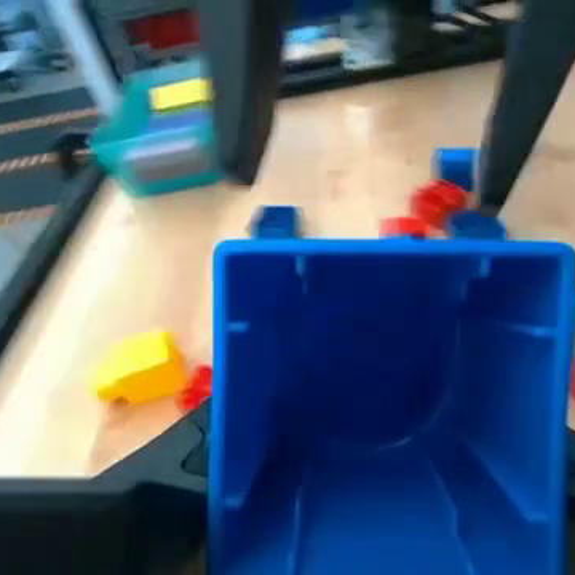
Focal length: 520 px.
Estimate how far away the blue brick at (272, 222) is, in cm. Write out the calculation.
True span ≈ 3.5 cm
Edge pixels: (254, 222), (297, 222)
Span in the image = 297 − 254 = 43 px
Depth = focal length × true span / span in the image = 520 × 3.5 / 43 = 42.3 cm
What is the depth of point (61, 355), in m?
0.39
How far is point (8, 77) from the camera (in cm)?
371.1
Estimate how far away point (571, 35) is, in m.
0.08
